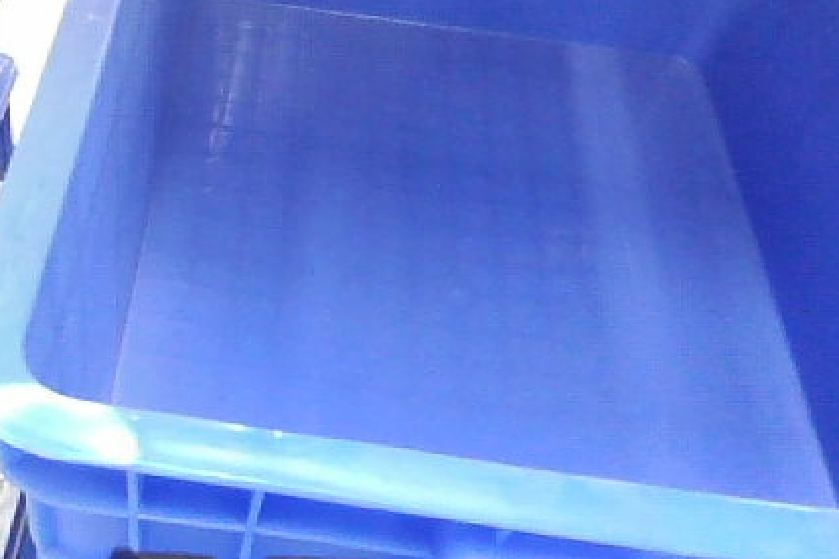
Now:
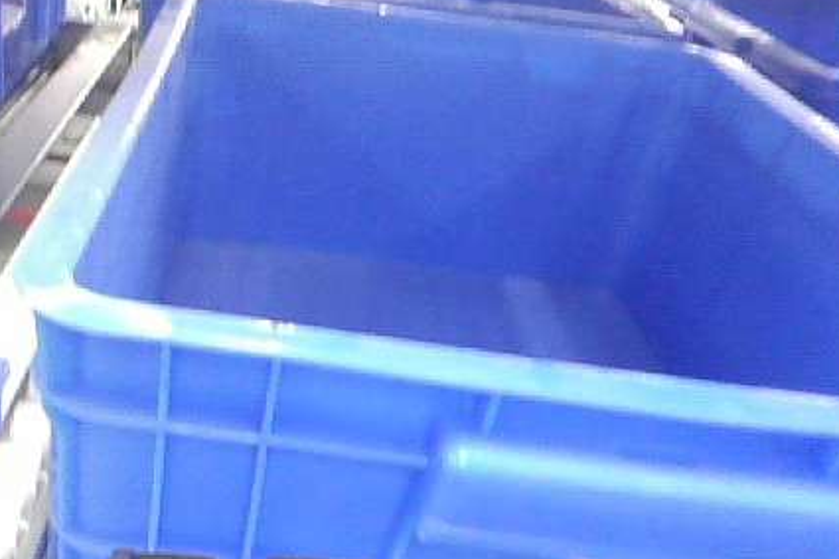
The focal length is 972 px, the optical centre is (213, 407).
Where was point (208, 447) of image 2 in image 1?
[188, 523]
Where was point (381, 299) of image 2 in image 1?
[423, 83]
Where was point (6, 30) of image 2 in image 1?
out of view
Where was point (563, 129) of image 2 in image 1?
out of view
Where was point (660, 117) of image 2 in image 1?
out of view
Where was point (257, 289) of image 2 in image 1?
[279, 73]
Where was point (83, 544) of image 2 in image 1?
out of view
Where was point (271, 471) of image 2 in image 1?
[258, 542]
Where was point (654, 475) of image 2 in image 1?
out of view
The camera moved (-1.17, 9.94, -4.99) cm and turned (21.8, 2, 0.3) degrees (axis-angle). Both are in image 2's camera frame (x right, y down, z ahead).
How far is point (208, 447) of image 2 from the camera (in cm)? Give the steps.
Same point in image 1: (188, 523)
Lens distortion: small
With the camera's turn undone = (188, 523) rotated by (-21.8, -2, -0.3) degrees = (150, 938)
Disparity in y = 938 - 447 = 491 px
Pixels from centre = 938 - 407 = 531 px
Depth = (focal length · move down - pixels from centre · move ahead) / disparity = (972 · 9.94 - 531 · (-4.99)) / 491 = (9661.68 - (-2649.69)) / 491 = 12311.37 / 491 = 25.1 cm
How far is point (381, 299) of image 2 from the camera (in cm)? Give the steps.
Same point in image 1: (423, 83)
Lens distortion: small
With the camera's turn undone = (423, 83) rotated by (-21.8, -2, -0.3) degrees = (377, 464)
Disparity in y = 464 - 299 = 165 px
Pixels from centre = 464 - 407 = 57 px
Depth = (focal length · move down - pixels from centre · move ahead) / disparity = (972 · 9.94 - 57 · (-4.99)) / 165 = (9661.68 - (-284.43)) / 165 = 9946.11 / 165 = 60.3 cm
